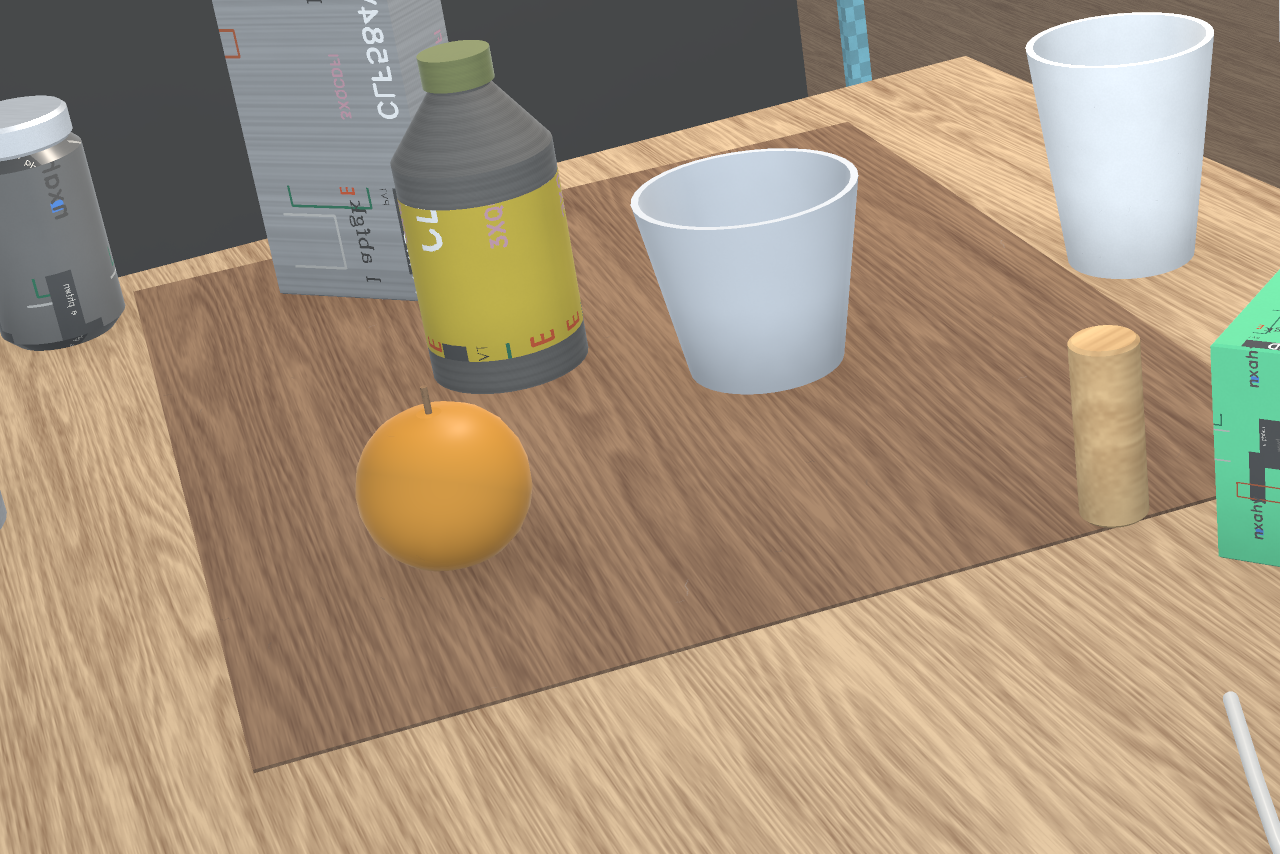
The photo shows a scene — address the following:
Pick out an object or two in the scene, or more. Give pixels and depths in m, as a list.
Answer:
- bottle [486,231]: 0.889 m
- cup [1125,136]: 0.898 m

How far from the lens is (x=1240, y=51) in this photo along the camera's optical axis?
148.50 inches

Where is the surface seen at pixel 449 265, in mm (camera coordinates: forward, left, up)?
(898, 78, 66)

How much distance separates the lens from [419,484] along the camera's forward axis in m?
0.750

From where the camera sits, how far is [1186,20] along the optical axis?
929 millimetres

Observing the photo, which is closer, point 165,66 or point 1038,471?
point 1038,471

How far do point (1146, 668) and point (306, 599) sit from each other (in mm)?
296

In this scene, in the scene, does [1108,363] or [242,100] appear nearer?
[1108,363]

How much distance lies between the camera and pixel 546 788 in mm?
654

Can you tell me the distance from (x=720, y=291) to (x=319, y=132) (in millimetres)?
251

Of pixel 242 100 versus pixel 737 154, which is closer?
pixel 737 154

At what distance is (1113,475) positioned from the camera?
0.731m

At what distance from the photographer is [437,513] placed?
0.750 metres

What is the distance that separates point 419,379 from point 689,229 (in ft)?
0.536

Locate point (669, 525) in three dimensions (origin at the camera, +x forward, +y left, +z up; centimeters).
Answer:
(79.0, -1.1, -3.5)

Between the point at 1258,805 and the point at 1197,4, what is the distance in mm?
3684

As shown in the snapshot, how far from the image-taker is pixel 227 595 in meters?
0.792

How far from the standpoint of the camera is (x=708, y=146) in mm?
1179
